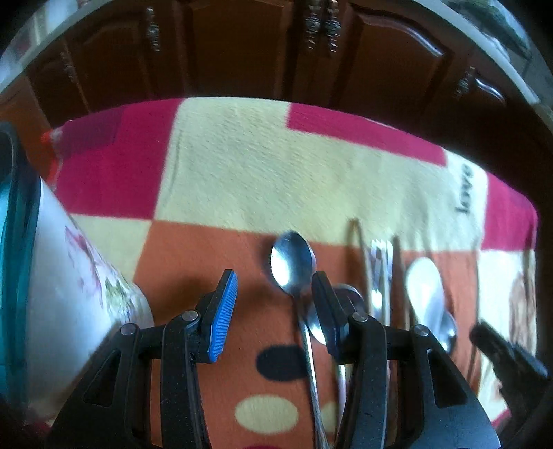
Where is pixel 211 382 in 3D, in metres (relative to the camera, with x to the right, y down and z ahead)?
(-0.041, 0.102, 0.108)

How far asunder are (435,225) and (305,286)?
139 mm

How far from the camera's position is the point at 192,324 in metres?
0.07

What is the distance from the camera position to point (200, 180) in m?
0.16

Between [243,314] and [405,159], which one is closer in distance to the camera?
[243,314]

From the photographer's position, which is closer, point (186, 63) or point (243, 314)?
point (243, 314)

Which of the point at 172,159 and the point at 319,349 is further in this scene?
the point at 172,159

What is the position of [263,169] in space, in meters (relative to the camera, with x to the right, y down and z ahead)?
(-0.008, -0.042, 0.155)

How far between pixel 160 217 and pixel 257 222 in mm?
80

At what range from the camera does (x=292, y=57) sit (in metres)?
0.39

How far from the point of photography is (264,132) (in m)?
0.15

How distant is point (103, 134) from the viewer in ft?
0.50

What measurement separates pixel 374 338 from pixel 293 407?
0.09 m

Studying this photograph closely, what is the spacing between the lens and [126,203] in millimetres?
155

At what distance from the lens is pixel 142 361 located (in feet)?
0.19

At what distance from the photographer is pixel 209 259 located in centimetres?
14.7

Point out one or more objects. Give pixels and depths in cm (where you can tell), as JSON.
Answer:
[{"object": "white ceramic spoon", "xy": [425, 294], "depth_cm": 13.3}, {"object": "white utensil holder", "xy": [69, 294]}, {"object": "steel spoon", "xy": [293, 262], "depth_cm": 14.2}, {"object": "fork", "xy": [380, 272], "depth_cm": 14.5}]

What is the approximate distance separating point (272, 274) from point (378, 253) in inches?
3.31
